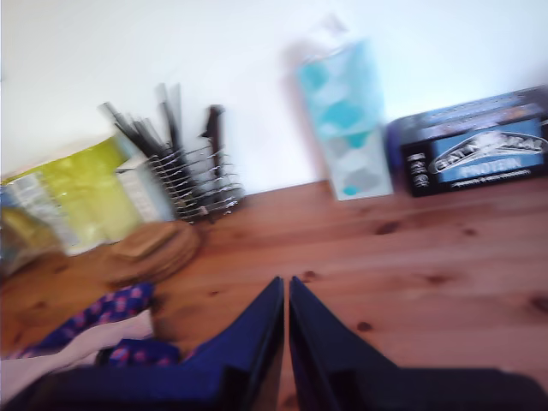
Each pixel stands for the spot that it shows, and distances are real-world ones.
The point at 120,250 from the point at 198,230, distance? 150 millimetres
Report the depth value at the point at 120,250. 698 millimetres
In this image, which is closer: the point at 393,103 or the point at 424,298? the point at 424,298
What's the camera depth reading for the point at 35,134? 912 millimetres
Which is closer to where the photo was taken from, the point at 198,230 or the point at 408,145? the point at 408,145
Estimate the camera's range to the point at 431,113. 671 millimetres
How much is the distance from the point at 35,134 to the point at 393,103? 805 millimetres
